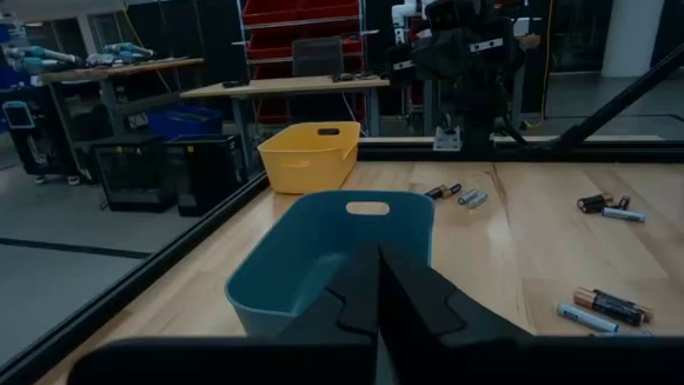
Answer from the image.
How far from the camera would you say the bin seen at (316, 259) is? About 0.426 m
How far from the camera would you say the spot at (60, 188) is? About 3.377 m
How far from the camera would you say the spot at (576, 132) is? About 0.661 m
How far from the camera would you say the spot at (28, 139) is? About 3.451 m
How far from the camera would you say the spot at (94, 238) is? About 2.397 m
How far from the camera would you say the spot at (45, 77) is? About 3.101 m
